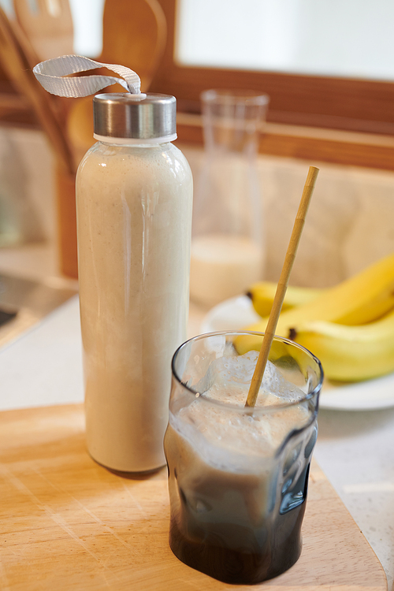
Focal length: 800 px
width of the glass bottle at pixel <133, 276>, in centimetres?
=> 6.2 cm.
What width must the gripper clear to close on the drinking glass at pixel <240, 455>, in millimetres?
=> 78 mm.
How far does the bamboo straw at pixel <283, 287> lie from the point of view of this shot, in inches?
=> 16.8 in.
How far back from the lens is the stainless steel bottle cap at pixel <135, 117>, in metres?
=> 0.430 m.
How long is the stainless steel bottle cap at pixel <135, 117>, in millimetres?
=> 44 mm.
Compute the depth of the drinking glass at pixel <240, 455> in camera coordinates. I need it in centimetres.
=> 41.6 cm.
